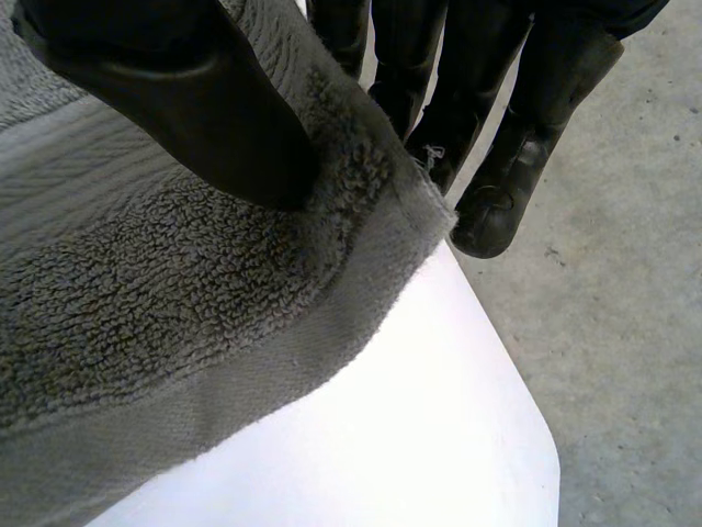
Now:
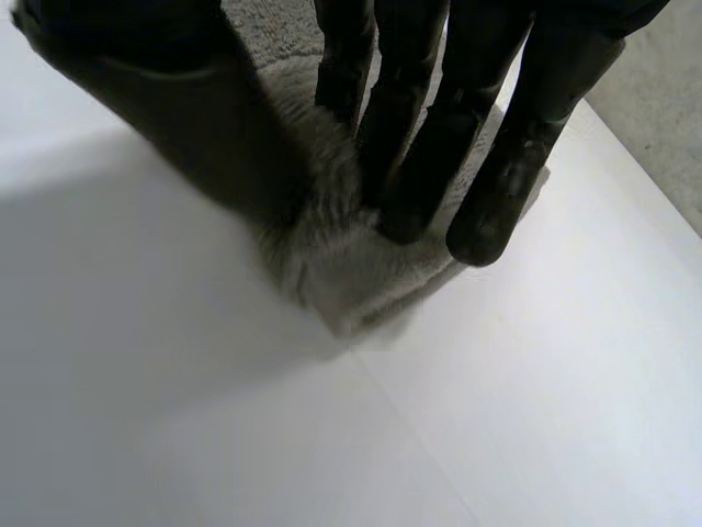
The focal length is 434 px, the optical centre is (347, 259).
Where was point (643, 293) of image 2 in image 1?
[434, 437]
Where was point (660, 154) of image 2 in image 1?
[489, 282]
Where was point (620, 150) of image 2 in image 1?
[451, 276]
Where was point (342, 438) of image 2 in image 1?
out of view
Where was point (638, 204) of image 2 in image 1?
[454, 336]
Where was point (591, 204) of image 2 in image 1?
[399, 343]
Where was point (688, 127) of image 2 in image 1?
[511, 264]
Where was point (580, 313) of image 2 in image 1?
[355, 470]
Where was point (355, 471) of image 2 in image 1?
out of view
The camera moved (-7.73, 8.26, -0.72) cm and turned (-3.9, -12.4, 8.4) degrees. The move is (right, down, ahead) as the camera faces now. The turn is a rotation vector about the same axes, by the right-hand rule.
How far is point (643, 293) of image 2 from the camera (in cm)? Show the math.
Match in image 1: (434, 437)
Lens distortion: small
Without the rotation = (434, 437) rotated by (3.9, 12.4, -8.4) degrees = (559, 393)
Parallax in y = 393 - 293 = 100 px
Pixels from centre = 393 - 259 = 134 px
Depth = (focal length × move down - pixels from centre × move ahead) / parallax = (434 × 8.26 - 134 × (-0.72)) / 100 = (3584.84 - (-96.48)) / 100 = 3681.32 / 100 = 36.8 cm
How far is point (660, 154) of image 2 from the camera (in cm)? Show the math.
Match in image 1: (489, 282)
Lens distortion: small
Without the rotation = (489, 282) rotated by (3.9, 12.4, -8.4) degrees = (602, 223)
Parallax in y = 223 - 154 = 69 px
Pixels from centre = 223 - 259 = -36 px
Depth = (focal length × move down - pixels from centre × move ahead) / parallax = (434 × 8.26 - (-36) × (-0.72)) / 69 = (3584.84 - 25.92) / 69 = 3558.92 / 69 = 51.6 cm
